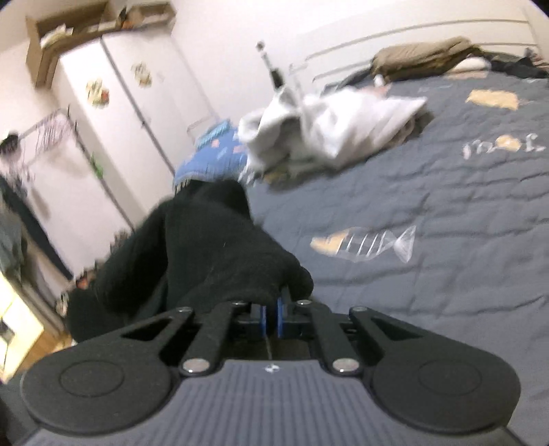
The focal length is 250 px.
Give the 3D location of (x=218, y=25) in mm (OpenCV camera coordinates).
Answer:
(-430, -1662, 1561)

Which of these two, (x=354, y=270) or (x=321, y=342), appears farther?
(x=354, y=270)

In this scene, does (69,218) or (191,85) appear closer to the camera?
(69,218)

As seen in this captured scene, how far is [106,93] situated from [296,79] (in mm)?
1404

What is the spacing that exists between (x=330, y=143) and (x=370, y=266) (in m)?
0.270

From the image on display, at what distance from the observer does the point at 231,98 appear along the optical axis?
6.589 feet

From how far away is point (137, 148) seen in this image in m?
1.604

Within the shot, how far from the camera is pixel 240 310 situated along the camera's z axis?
0.095 m

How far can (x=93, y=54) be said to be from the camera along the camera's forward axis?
1218 millimetres

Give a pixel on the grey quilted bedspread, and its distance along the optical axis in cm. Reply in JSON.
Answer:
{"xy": [428, 213], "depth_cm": 28.5}

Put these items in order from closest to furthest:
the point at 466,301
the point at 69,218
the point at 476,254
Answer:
the point at 466,301 → the point at 476,254 → the point at 69,218

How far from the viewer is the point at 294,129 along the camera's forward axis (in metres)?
0.470

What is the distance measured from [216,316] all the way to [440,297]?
21.1 cm

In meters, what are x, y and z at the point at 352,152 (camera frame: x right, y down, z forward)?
(0.154, -0.149, 0.456)

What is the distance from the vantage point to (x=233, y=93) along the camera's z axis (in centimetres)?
196.7

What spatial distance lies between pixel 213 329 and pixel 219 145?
1.029 metres

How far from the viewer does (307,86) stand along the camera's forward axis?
64.62 inches

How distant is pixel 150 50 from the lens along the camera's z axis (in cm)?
160.0
